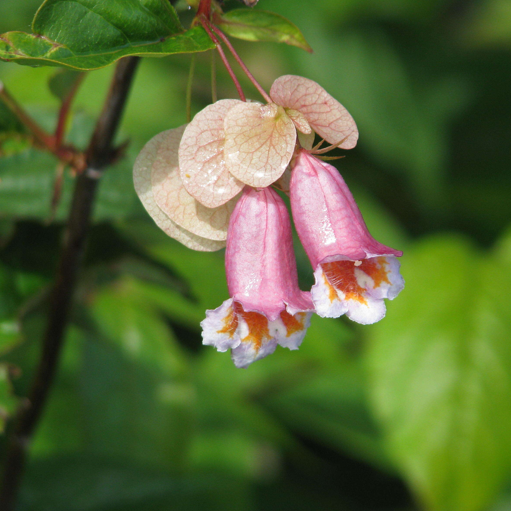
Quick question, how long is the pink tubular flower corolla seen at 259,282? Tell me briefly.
Approximately 0.035 m.
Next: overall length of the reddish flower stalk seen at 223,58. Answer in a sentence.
It's 0.019 m long.
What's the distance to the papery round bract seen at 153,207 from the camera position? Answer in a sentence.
The camera is 0.205 m from the papery round bract seen at 153,207.
